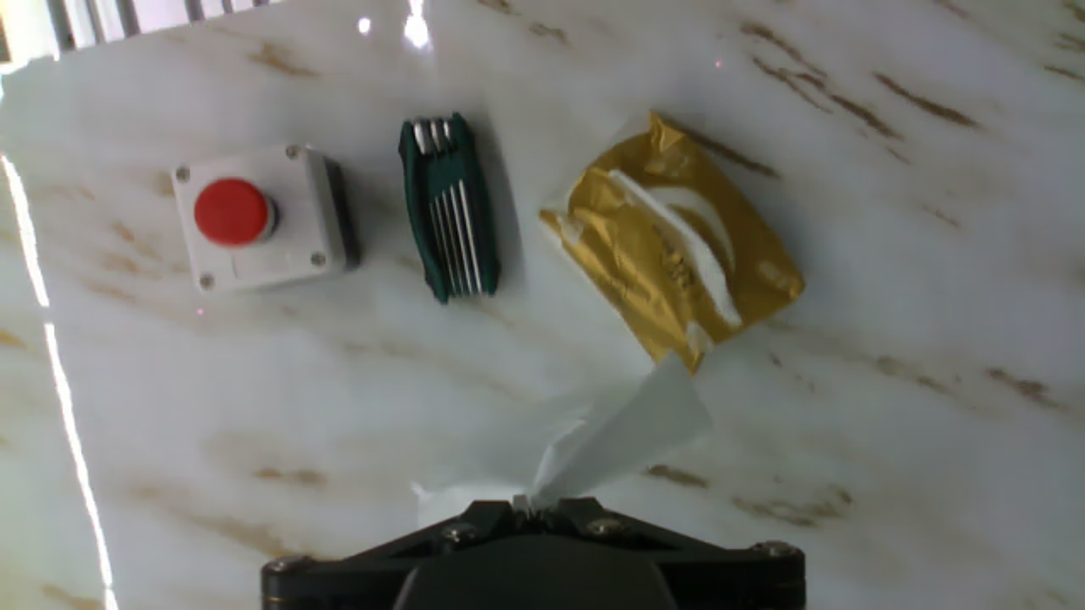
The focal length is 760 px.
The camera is 46 cm above the tabletop.
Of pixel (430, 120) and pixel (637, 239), pixel (637, 239) is higher.
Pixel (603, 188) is 5 cm above the tabletop.
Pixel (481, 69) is 0 cm above the tabletop.
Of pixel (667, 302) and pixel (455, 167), pixel (455, 167) is lower.
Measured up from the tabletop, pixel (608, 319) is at 0 cm.
